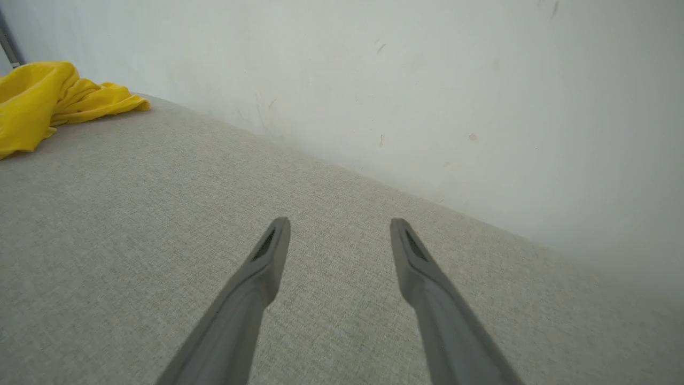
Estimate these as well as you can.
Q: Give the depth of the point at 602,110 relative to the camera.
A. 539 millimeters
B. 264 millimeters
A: B. 264 millimeters
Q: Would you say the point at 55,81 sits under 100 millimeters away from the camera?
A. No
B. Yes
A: A. No
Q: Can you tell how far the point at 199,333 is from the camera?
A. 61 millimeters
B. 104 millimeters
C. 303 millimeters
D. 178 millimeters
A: A. 61 millimeters
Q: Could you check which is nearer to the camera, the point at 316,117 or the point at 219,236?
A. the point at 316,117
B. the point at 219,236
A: B. the point at 219,236
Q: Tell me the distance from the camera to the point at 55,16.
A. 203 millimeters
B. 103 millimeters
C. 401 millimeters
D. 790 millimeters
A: D. 790 millimeters
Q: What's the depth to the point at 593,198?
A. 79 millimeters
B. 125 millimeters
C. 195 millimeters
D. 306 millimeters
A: D. 306 millimeters
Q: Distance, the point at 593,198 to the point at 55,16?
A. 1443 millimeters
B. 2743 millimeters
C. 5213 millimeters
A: A. 1443 millimeters
